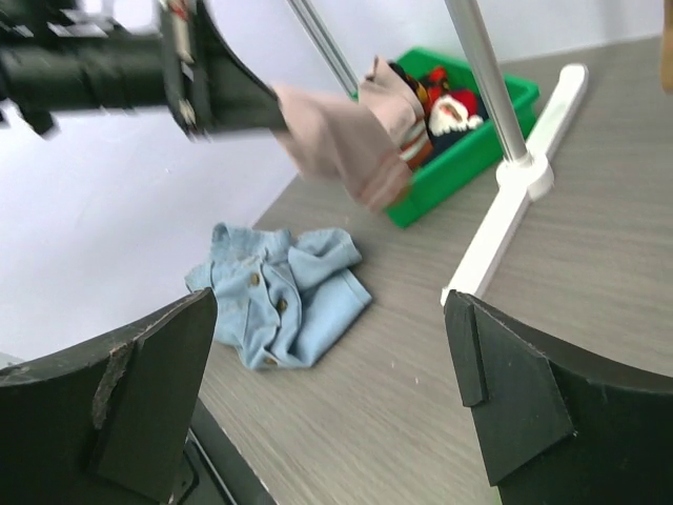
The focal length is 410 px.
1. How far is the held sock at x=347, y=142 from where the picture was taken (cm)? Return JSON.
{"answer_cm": 38.3}
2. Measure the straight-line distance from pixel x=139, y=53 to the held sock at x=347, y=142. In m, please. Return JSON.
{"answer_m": 0.182}
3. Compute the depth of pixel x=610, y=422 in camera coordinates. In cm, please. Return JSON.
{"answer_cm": 6.2}
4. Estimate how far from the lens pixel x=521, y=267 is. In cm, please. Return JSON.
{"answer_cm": 41.2}
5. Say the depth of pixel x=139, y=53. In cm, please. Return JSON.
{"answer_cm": 30.7}
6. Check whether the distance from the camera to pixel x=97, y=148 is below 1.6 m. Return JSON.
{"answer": true}
